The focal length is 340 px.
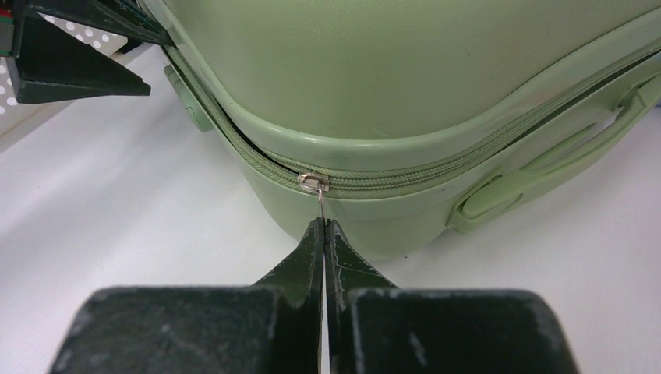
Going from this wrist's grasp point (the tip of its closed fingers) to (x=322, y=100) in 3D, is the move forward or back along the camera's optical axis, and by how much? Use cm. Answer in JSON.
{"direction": "back", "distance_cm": 2.4}

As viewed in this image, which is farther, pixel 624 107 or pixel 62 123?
pixel 62 123

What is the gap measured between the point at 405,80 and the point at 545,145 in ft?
0.520

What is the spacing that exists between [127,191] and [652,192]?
458 millimetres

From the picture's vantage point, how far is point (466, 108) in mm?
134

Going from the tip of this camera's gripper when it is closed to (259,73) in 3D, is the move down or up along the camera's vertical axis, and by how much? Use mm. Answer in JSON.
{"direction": "up", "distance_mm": 60}

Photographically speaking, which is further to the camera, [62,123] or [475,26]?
[62,123]

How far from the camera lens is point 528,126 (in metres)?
0.173

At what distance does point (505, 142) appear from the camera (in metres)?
0.172

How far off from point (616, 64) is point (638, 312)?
16.1 centimetres

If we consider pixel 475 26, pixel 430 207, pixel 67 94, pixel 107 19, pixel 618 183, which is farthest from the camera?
pixel 618 183

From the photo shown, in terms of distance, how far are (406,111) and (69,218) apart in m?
0.318

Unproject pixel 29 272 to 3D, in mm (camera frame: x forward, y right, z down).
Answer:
(268, -240, 67)

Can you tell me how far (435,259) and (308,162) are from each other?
0.155 meters

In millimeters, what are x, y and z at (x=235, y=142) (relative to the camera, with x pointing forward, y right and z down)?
(171, -47, -23)

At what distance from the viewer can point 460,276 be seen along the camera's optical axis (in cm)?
24.5

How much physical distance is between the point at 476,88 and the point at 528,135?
0.249 feet

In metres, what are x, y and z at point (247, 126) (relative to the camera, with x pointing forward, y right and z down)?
(0.149, -0.036, -0.027)

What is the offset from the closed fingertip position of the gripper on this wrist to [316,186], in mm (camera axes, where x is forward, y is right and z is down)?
(5, -4, -18)

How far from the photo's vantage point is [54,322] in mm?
242

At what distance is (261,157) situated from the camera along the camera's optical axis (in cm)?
16.1

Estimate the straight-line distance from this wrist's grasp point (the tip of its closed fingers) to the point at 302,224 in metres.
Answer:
0.048

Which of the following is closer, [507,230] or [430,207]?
[430,207]

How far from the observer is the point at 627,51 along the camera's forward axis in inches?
6.87

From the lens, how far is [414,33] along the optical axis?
10.7 cm

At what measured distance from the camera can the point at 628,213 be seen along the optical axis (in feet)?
0.869

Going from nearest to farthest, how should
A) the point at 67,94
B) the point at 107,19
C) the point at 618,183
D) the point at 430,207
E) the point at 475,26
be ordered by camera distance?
1. the point at 475,26
2. the point at 430,207
3. the point at 107,19
4. the point at 67,94
5. the point at 618,183
